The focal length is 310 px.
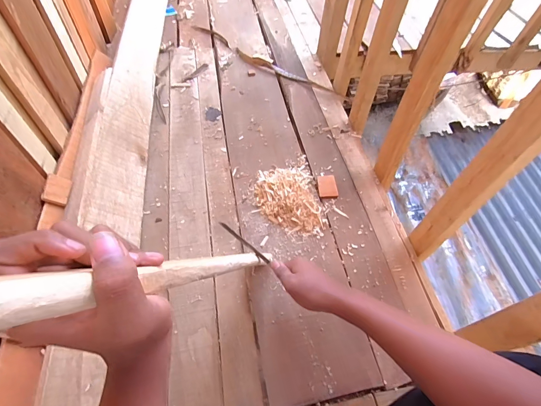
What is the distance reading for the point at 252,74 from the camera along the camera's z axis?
1021mm

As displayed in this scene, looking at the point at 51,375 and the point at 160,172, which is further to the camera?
the point at 160,172

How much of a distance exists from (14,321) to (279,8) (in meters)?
1.495

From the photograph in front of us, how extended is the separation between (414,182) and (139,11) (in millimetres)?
1214

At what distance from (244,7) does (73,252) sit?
4.564 feet

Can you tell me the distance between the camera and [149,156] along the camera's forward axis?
78.6 centimetres

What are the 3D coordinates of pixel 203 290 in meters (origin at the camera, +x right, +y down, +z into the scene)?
(-0.130, 0.169, 0.594)

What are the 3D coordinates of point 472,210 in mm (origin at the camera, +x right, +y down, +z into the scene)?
(342, 13, 522)

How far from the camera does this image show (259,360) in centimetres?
52.7

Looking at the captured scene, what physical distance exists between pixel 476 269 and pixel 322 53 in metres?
0.950

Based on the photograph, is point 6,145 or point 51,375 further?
point 6,145

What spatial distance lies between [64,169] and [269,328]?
515 millimetres

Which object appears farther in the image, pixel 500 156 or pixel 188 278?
pixel 500 156

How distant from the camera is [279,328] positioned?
0.550 metres

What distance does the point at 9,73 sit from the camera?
1.724ft

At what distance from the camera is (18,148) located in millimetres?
518

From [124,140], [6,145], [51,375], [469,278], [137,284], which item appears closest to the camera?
[137,284]

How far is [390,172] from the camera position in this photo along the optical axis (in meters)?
0.745

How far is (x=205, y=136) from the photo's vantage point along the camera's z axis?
840 mm

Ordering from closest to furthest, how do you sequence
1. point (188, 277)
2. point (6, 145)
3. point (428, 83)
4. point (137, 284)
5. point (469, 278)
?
1. point (137, 284)
2. point (188, 277)
3. point (6, 145)
4. point (428, 83)
5. point (469, 278)

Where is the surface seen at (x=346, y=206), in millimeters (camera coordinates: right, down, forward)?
(176, 8, 715)

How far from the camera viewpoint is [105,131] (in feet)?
2.323

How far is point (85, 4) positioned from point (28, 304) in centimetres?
109.5
